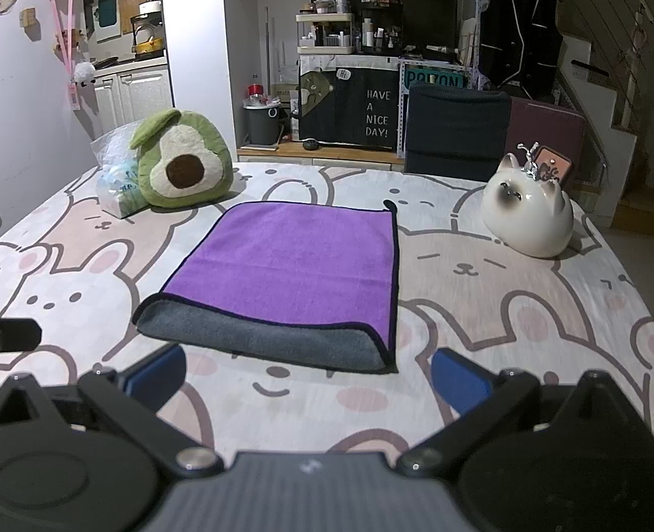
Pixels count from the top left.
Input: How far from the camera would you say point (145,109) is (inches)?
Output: It's roughly 90.3 inches from the lens.
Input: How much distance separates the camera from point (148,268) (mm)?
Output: Roughly 510 millimetres.
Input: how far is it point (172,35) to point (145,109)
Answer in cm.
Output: The distance is about 59.6 centimetres.
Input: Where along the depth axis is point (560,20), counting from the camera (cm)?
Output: Estimated at 148.8 centimetres.
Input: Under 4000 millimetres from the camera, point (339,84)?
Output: Yes
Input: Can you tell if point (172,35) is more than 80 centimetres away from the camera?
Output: Yes
